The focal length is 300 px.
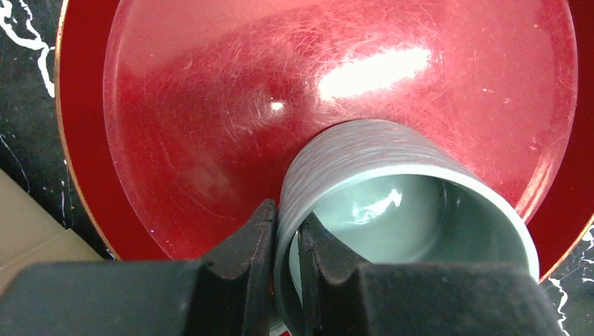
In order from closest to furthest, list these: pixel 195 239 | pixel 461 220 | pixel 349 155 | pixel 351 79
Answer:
pixel 349 155 < pixel 461 220 < pixel 351 79 < pixel 195 239

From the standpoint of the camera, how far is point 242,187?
0.192 m

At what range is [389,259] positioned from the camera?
17.9cm

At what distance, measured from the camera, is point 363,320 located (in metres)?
0.034

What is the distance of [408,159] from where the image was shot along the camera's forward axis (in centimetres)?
10.8

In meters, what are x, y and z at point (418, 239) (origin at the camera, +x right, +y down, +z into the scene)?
(0.074, 0.040, 0.176)

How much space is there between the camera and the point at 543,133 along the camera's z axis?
17.9 cm

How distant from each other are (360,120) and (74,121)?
0.525 feet

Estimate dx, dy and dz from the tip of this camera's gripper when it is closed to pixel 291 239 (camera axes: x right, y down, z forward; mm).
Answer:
(2, 8, -36)

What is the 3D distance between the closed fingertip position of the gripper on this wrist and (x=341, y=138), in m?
0.044

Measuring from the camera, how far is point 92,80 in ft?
0.559

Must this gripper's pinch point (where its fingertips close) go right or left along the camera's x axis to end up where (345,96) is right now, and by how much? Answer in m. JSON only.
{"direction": "right", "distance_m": 0.034}

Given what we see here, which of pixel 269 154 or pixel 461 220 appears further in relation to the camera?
pixel 269 154

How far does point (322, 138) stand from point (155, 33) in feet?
0.367

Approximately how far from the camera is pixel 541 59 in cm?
17.0

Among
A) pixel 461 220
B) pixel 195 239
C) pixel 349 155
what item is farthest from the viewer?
pixel 195 239

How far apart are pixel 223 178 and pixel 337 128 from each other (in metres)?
0.077

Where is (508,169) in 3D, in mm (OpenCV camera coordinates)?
(134, -1, 185)

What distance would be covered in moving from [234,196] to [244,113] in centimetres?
5.3

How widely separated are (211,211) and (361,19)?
0.480ft

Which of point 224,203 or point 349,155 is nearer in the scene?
point 349,155

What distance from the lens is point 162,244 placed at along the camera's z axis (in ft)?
0.660

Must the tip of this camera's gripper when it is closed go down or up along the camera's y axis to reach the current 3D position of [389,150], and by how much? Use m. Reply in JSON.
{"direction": "up", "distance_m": 0.026}

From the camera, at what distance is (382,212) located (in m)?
0.187

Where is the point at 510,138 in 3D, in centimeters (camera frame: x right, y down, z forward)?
(13.2, -2.0, 18.1)

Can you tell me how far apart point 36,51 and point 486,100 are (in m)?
0.266
